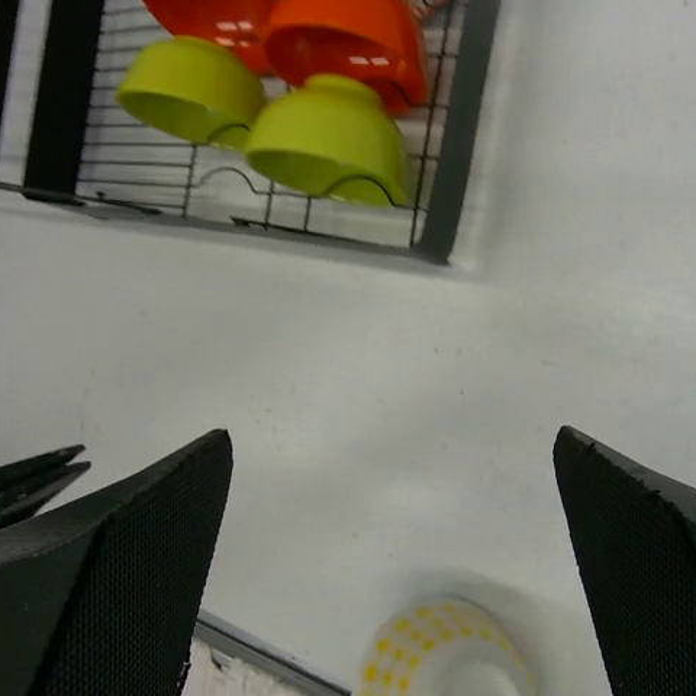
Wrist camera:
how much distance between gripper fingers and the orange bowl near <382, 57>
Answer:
The gap is 293 mm.
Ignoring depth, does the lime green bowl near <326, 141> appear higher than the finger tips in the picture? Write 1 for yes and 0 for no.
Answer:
1.
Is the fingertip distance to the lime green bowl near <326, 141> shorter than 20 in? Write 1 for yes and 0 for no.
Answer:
1
